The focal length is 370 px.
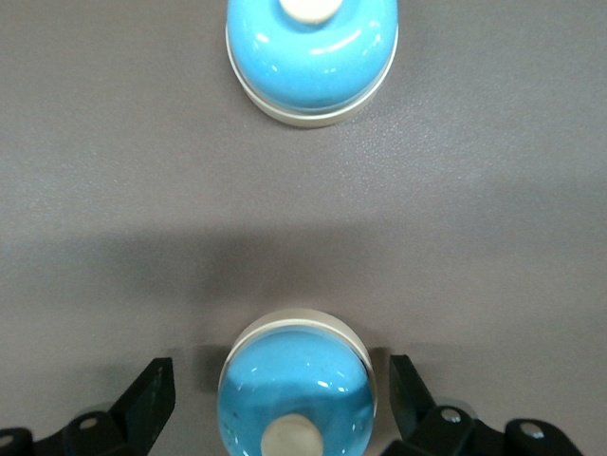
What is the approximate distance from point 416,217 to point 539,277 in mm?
57

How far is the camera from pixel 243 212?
15.1cm

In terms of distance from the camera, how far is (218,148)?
15.0 centimetres

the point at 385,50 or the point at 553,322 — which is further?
the point at 553,322

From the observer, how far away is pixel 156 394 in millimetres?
132

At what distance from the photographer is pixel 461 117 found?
146mm

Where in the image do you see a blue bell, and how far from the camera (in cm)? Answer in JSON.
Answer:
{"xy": [296, 389], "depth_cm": 11.9}

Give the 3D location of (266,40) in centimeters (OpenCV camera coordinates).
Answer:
(-1.2, -5.8, 11.3)

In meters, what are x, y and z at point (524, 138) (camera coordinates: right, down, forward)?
(0.087, -0.037, 0.146)

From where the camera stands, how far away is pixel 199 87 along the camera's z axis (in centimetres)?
14.8

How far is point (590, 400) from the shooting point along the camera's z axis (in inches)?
6.03

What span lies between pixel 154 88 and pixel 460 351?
16.7cm

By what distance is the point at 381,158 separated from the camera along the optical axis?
14.8 cm

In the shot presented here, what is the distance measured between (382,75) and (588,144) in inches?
3.50

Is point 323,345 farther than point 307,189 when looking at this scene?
No

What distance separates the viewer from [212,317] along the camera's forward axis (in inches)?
6.12

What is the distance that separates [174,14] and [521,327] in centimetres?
19.1
